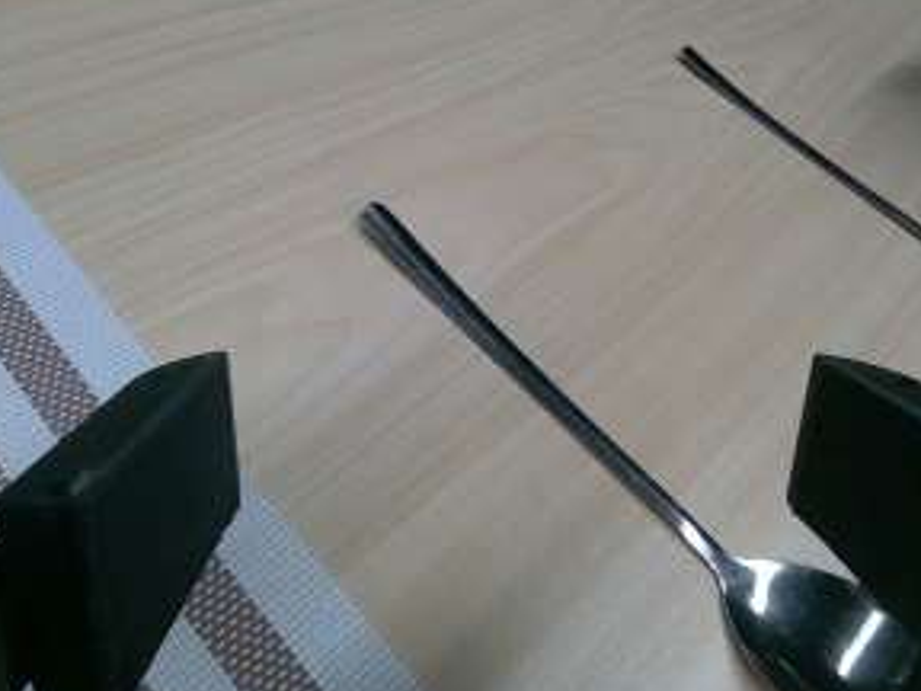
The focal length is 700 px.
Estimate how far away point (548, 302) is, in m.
0.201
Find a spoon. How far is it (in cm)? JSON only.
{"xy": [836, 657], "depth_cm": 14.7}
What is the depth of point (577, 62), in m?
0.277
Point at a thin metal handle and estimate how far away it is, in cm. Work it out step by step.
Pixel: (401, 244)
Edge pixels: (364, 210), (722, 572)
Size in pixels = sqrt((722 - 364)**2 + (572 - 210)**2) = 509 px
Real size ~ 13.3 cm
Distance from the camera = focal length * real size / size in pixels = 700 * 13.3 / 509 = 18.3 cm
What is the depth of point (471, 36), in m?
0.271
